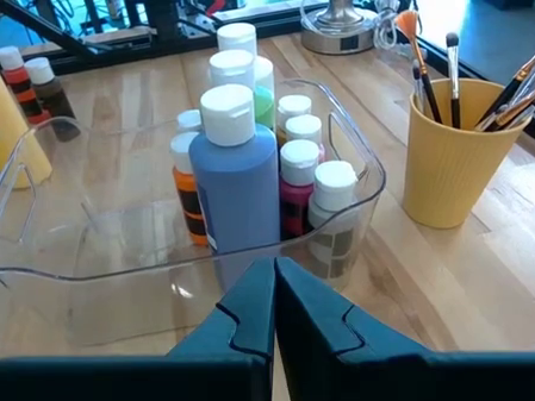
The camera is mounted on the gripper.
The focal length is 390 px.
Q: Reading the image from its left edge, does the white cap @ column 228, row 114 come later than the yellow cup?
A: no
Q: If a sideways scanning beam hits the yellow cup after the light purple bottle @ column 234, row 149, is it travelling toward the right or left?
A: right
